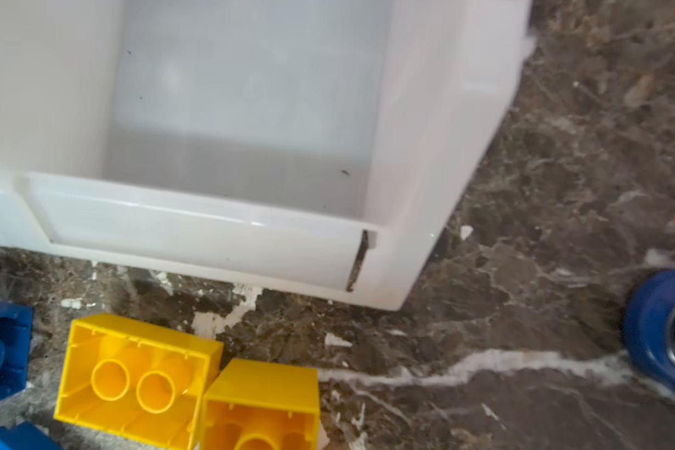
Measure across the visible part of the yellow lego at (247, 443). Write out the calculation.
Actual span: about 3.1 cm
Edge pixels: (201, 439), (315, 449)
Span in pixels = sqrt((315 - 201)^2 + (449 - 439)^2) = 114 px
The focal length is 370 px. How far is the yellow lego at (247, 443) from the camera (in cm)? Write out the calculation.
Depth = focal length * actual span / span in pixels = 370 * 3.1 / 114 = 10.1 cm
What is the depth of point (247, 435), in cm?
9.6
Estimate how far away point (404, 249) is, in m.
0.096
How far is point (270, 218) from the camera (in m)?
0.098
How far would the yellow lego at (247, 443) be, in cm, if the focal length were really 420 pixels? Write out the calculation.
Depth = focal length * actual span / span in pixels = 420 * 3.1 / 114 = 11.4 cm
